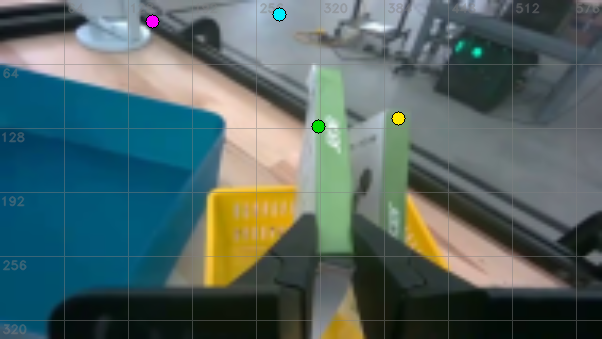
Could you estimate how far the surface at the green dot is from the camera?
13.0 centimetres.
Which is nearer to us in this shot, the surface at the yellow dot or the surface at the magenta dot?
The surface at the yellow dot.
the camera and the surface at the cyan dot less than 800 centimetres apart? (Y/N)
Y.
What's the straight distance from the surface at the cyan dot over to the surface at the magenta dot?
303.6 centimetres.
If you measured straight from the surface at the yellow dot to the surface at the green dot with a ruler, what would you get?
5.3 centimetres.
